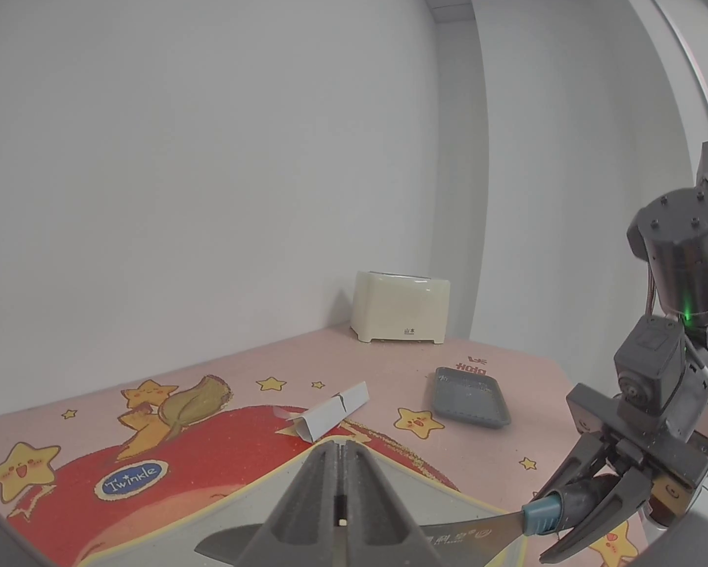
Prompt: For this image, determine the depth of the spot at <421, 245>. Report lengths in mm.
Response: That's 1359 mm.

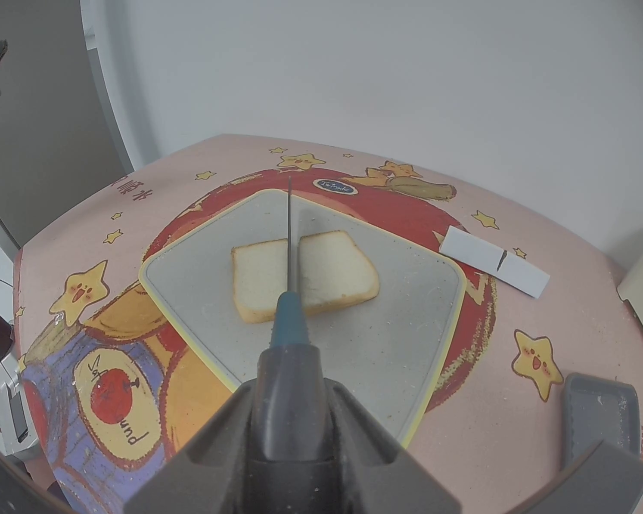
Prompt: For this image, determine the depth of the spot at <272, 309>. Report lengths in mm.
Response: That's 146 mm.

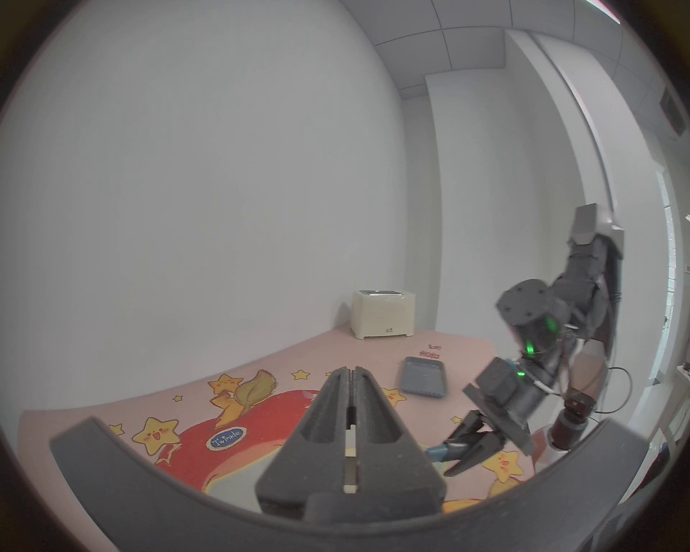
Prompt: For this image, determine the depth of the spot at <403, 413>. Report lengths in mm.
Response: That's 283 mm.

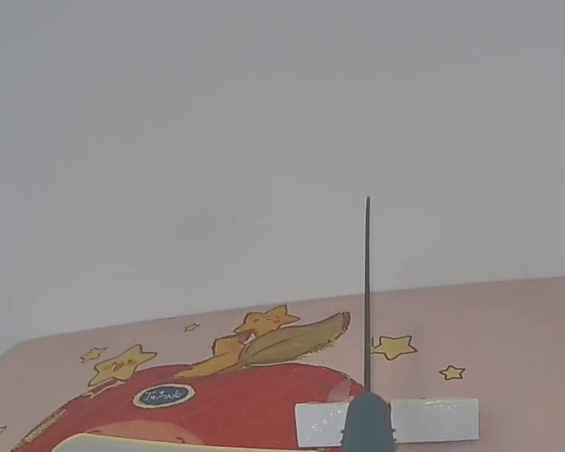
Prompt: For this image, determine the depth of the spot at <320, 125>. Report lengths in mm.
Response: That's 423 mm.

